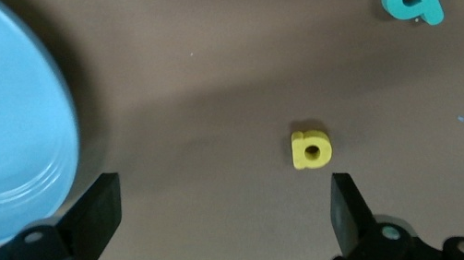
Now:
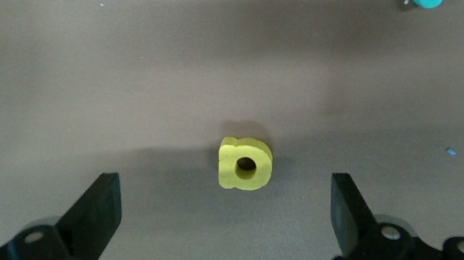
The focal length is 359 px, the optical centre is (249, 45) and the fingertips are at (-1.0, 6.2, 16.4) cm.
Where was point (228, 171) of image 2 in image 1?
[300, 156]
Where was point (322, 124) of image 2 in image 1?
[364, 113]
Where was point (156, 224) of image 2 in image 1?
[248, 200]
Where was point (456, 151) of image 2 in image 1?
out of view
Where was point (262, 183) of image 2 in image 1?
[326, 161]
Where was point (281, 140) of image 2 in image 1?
[336, 128]
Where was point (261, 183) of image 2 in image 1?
[325, 161]
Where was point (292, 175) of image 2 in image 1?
[346, 152]
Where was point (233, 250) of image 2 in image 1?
[308, 210]
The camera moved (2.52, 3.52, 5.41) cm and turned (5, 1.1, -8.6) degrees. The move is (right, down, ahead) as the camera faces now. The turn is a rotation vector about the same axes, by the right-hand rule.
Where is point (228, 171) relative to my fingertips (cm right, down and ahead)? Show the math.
Same point in image 1: (300, 156)
Lens distortion: small
With the camera's turn undone = (300, 156) rotated by (-5, -1.1, 8.6) degrees = (274, 197)
Shift in x = 274 − 228 = 46 px
Pixels from centre = 274 − 249 = 25 px
Depth = (focal length × move right − pixels from centre × move ahead) / shift = (359 × 2.52 − 25 × 5.41) / 46 = (904.68 − 135.25) / 46 = 769.43 / 46 = 16.7 cm
Right of the camera = (x − centre x) × depth / focal length = (228 − 249) × 16.7 / 359 = -1.0 cm
Down from the camera = (y − centre y) × depth / focal length = (171 − 45) × 16.7 / 359 = 5.9 cm
Offset = (right, down, depth) − fingertips = (-1.0, 5.9, 16.7) − (-1.0, 6.2, 16.4) = (0.0, -0.3, 0.3) cm
Between the fingers? yes
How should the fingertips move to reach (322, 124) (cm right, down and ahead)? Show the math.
Same point in image 1: (364, 113)
Lens distortion: small
With the camera's turn undone = (364, 113) rotated by (-5, -1.1, 8.6) degrees = (345, 162)
Shift in y = 162 − 124 = 38 px
Pixels from centre = 162 − 45 = 117 px
Depth = (focal length × move down − pixels from centre × move ahead) / shift = (359 × 3.52 − 117 × 5.41) / 38 = (1263.68 − 632.97) / 38 = 630.71 / 38 = 16.6 cm
Right of the camera = (x − centre x) × depth / focal length = (322 − 249) × 16.6 / 359 = 3.4 cm
Down from the camera = (y − centre y) × depth / focal length = (124 − 45) × 16.6 / 359 = 3.7 cm
Offset = (right, down, depth) − fingertips = (3.4, 3.7, 16.6) − (-1.0, 6.2, 16.4) = (4.4, -2.5, 0.2) cm
Between the fingers? no
